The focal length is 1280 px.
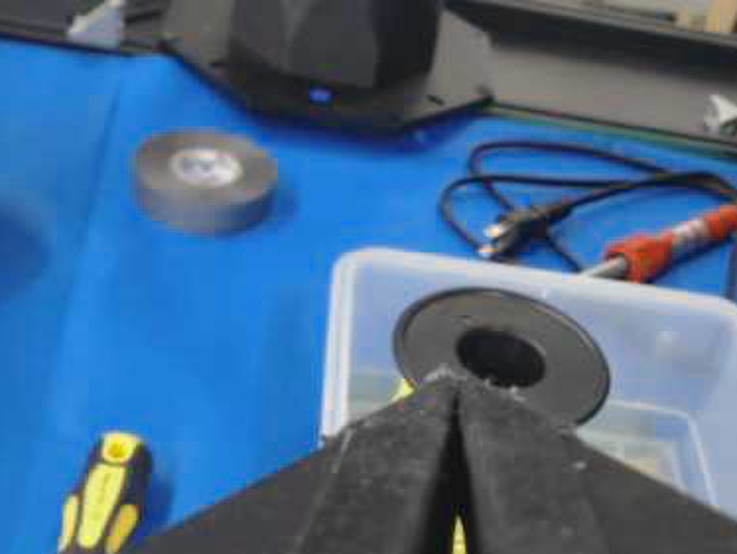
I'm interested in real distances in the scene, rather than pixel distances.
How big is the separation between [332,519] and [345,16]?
2.054 ft

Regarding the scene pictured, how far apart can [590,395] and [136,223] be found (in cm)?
29.2

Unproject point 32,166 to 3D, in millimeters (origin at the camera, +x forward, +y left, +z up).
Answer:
(658, 167, 55)

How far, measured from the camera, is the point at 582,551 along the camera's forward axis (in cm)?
9.8

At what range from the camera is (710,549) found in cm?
9.9

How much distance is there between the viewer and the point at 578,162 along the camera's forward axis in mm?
728

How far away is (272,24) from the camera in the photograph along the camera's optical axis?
2.390 feet

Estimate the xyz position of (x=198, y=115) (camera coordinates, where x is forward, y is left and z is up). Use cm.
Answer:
(71.3, 9.2, 8.7)

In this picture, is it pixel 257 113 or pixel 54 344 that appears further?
pixel 257 113

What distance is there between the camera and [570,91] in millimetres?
804

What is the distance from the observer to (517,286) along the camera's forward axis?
0.502 meters

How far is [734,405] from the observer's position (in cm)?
48.4

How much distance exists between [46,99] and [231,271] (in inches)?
7.05

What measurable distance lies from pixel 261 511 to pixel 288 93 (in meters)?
0.625

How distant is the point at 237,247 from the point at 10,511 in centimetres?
18.7

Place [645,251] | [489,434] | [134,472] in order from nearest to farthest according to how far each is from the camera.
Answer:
[489,434], [134,472], [645,251]

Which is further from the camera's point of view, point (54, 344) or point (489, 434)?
point (54, 344)

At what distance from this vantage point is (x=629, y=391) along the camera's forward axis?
0.520 metres

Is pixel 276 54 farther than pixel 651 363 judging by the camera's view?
Yes

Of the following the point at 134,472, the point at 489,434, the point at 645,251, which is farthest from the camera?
the point at 645,251

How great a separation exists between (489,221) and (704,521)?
56.7 cm

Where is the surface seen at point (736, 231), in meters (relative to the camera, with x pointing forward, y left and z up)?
(0.670, -0.194, 0.024)

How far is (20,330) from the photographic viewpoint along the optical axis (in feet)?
1.818
